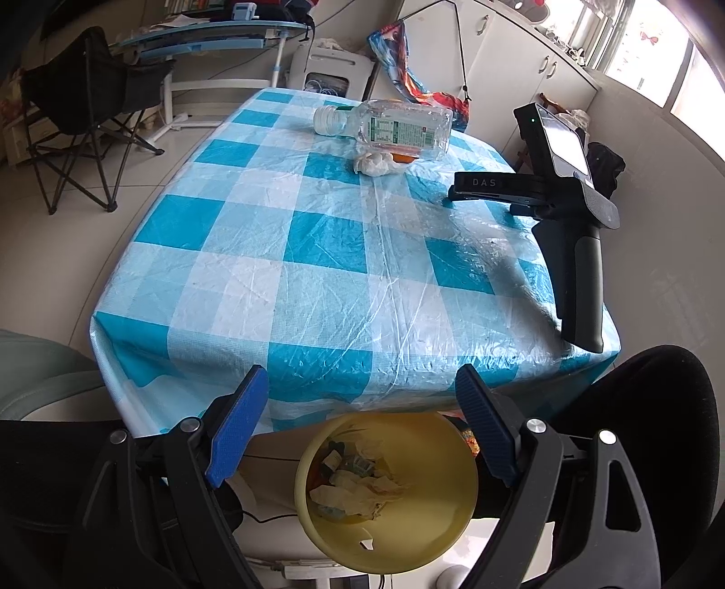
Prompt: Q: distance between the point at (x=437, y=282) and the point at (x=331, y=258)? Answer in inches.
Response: Estimated: 3.1in.

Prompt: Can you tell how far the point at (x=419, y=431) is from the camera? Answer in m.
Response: Looks like 0.354m.

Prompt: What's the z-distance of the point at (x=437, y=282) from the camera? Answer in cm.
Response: Maybe 19.9cm.

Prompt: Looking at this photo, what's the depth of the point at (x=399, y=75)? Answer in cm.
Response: I'd estimate 93.2cm.

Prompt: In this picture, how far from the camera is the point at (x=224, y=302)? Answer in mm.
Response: Approximately 141mm.

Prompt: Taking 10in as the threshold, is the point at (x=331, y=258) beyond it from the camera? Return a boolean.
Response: false

